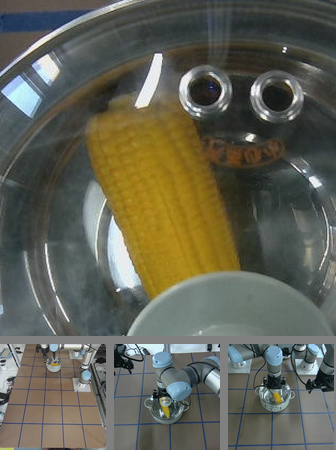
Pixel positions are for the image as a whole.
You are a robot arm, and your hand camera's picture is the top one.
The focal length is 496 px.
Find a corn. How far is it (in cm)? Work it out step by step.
Location: (158, 204)
Opposite edges: (112, 211), (212, 173)
Size in pixels = sqrt((212 - 112)^2 + (211 - 173)^2) = 107 px
True size: about 4.9 cm
Distance = focal length * true size / size in pixels = 496 * 4.9 / 107 = 22.7 cm
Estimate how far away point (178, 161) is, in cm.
21.2
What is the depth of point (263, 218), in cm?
28.0
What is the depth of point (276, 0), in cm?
15.9
